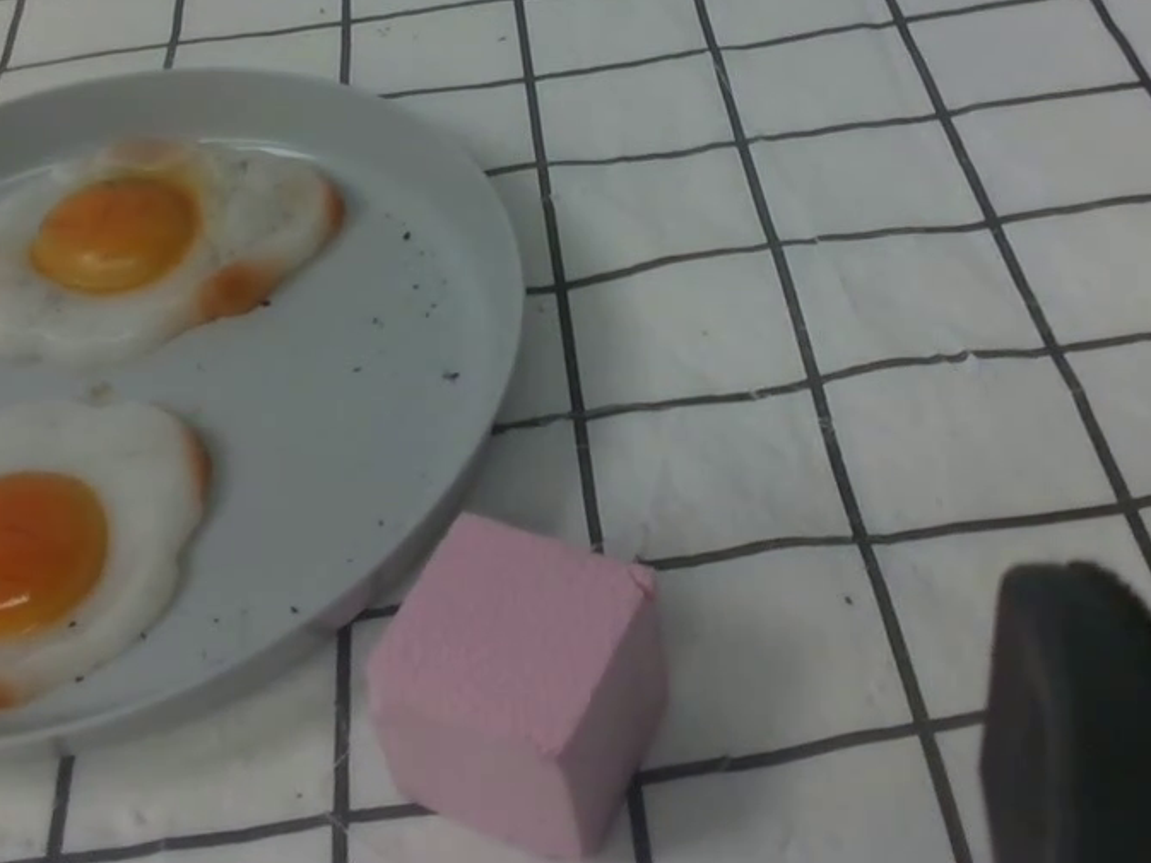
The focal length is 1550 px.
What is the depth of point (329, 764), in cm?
26.2
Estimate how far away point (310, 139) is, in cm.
37.6
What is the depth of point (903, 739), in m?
0.251
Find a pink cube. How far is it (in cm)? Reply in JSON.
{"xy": [517, 681], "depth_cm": 22.8}
